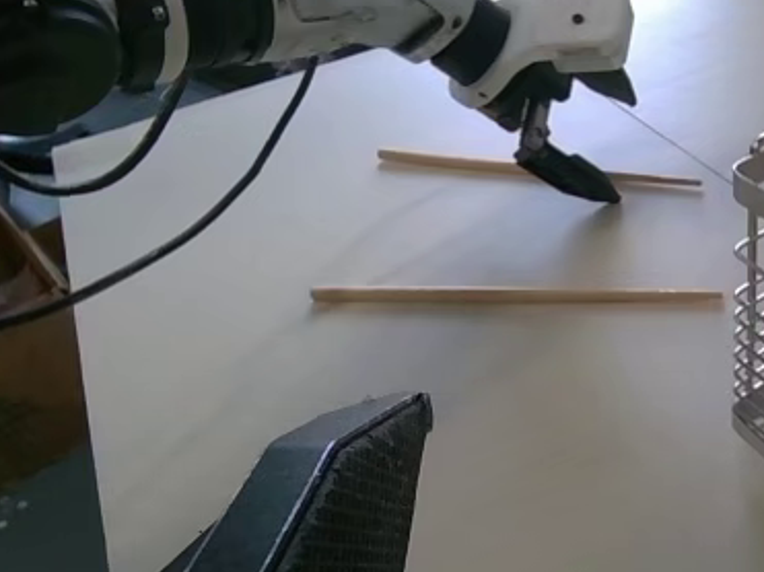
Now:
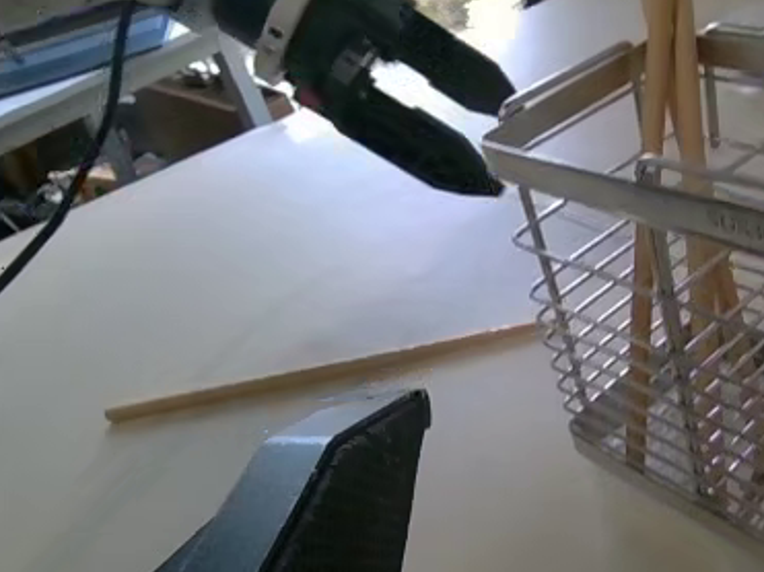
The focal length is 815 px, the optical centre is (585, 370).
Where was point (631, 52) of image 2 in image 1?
out of view
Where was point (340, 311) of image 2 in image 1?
[523, 240]
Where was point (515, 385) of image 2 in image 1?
[678, 350]
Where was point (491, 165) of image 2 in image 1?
[734, 187]
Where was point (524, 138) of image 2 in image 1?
out of view
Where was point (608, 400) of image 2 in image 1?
out of view
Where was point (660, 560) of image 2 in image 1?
out of view
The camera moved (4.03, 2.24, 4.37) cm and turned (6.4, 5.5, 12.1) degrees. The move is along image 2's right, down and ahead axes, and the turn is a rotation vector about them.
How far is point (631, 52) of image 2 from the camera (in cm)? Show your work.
Match in image 1: out of view, so can't triangulate
Depth ≈ 26.5 cm
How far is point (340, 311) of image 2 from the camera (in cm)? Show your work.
Match in image 1: (523, 240)
Lens distortion: small
With the camera's turn undone = (523, 240) rotated by (-6.4, -5.5, -12.1) degrees = (429, 355)
Parallax in x = 429 − 340 = 89 px
Pixels from centre = 429 − 585 = -156 px
Depth = (focal length × move right − pixels from centre × move ahead) ÷ parallax = (815 × 4.03 − (-156) × 4.37) ÷ 89 = (3284.45 − (-681.72)) ÷ 89 = 3966.17 ÷ 89 = 44.6 cm
